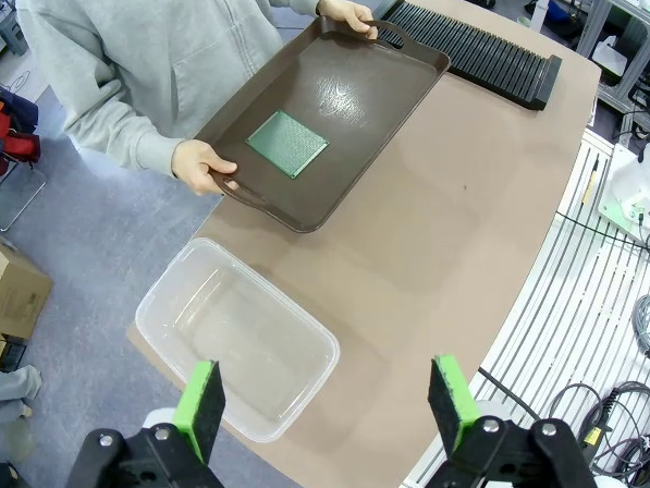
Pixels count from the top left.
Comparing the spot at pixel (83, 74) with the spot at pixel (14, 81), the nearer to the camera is the spot at pixel (83, 74).
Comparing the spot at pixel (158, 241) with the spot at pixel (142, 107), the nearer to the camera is the spot at pixel (142, 107).
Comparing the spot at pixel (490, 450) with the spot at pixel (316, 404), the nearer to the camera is the spot at pixel (490, 450).
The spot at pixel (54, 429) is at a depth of 149.0 cm.
